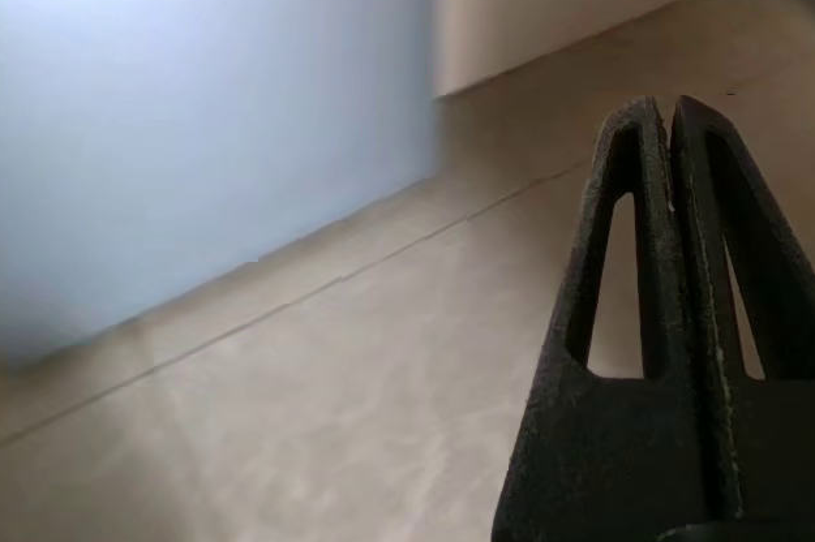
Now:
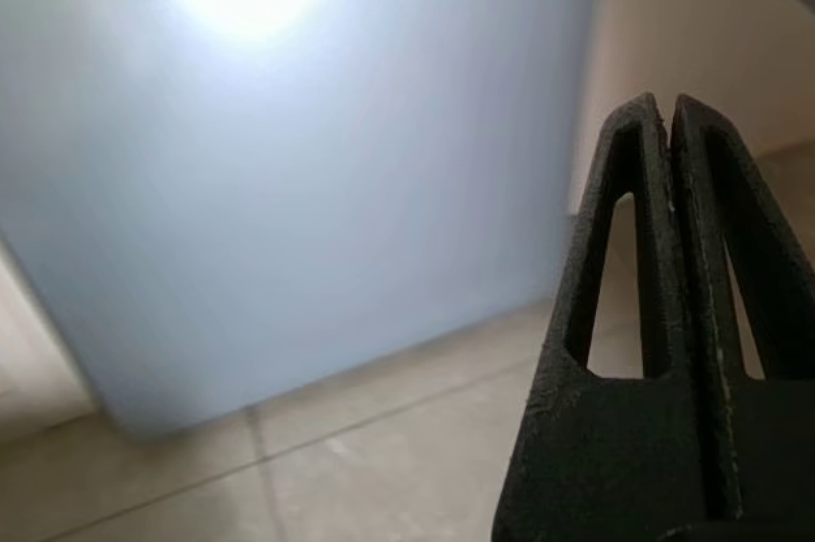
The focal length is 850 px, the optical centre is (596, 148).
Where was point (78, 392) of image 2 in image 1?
out of view
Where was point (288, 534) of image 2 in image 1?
[186, 438]
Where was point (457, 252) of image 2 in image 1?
[325, 144]
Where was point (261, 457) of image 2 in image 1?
[148, 369]
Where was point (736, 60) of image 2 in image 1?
out of view
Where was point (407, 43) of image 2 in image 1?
out of view
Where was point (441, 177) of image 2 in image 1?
[298, 70]
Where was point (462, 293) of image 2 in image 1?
[337, 185]
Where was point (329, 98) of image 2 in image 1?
out of view
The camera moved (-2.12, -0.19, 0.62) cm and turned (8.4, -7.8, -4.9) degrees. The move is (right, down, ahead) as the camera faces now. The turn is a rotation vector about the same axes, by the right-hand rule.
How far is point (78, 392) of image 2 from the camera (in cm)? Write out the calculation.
Same point in image 1: out of view, so can't triangulate
Depth by eye ≈ 108.5 cm
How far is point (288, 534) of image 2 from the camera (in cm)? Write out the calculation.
Same point in image 1: (186, 438)
Lens distortion: small
With the camera's turn undone = (186, 438) rotated by (-8.4, 7.8, 4.9) degrees = (273, 531)
Parallax in x = 273 − 288 = -15 px
Pixels from centre = 273 − 596 = -323 px
Depth = (focal length × move right − pixels from centre × move ahead) / parallax = (850 × (-2.12) − (-323) × 0.62) / (-15) = (-1802 − (-200.26)) / (-15) = -1601.74 / (-15) = 106.8 cm
